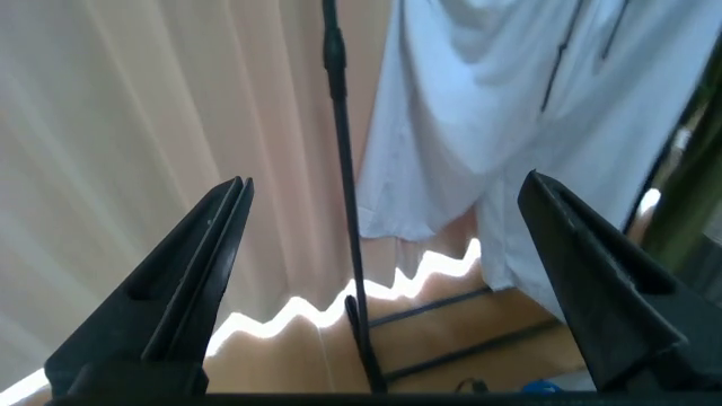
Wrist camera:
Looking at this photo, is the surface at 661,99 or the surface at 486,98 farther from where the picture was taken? The surface at 486,98
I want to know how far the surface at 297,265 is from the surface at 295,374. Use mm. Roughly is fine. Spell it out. Two hundred ninety-two millimetres
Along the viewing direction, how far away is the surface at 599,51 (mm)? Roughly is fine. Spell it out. Four hundred eighty-five millimetres
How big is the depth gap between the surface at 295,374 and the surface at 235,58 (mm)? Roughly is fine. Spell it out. Three hundred thirty-six millimetres
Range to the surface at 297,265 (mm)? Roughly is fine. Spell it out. One thousand forty-one millimetres
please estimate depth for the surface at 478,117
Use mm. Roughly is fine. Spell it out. Six hundred thirty-nine millimetres
